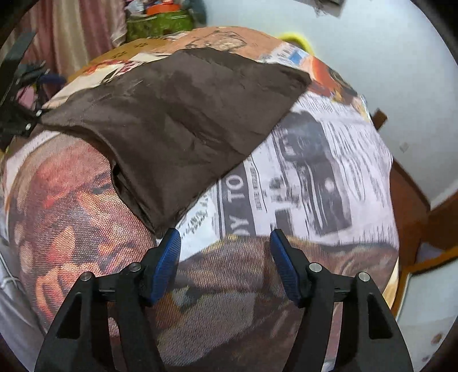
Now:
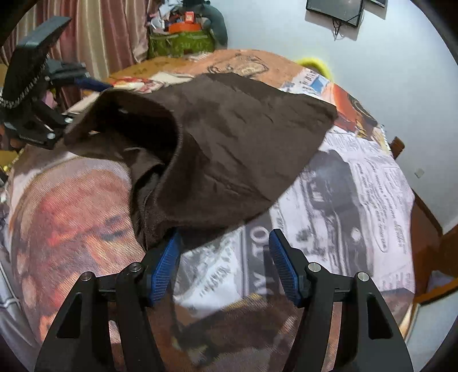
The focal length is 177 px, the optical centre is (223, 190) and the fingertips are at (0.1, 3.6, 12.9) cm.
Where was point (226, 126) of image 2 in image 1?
[201, 95]
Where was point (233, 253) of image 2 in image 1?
[210, 198]
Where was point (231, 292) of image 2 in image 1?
[210, 234]
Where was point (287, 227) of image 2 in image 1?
[260, 176]
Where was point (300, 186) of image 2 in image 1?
[273, 142]
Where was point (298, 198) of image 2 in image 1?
[270, 152]
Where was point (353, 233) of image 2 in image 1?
[326, 184]
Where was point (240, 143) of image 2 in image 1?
[214, 108]
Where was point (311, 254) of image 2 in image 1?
[284, 201]
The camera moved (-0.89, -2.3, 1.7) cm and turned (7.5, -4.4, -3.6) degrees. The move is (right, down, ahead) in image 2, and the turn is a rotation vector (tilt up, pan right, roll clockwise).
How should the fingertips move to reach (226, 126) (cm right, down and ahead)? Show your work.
In image 1: (201, 95)
Lens distortion: too large to triangulate
Depth by eye ≈ 19.8 cm
Right of the camera ≈ 0.4 cm
Down from the camera ≈ -7.4 cm
From the fingertips = (right, down, depth) − fingertips = (0.4, -7.4, 19.8) − (0.1, 3.6, 12.9) = (0.3, -11.0, 6.9) cm
Would the fingertips close on that exact spot? no
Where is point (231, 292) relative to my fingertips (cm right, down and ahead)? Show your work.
In image 1: (210, 234)
Lens distortion: too large to triangulate
Depth by eye ≈ 11.2 cm
Right of the camera ≈ 0.6 cm
Down from the camera ≈ 7.4 cm
From the fingertips = (right, down, depth) − fingertips = (0.6, 7.4, 11.2) − (0.1, 3.6, 12.9) = (0.5, 3.8, -1.7) cm
Would the fingertips close on that exact spot? no
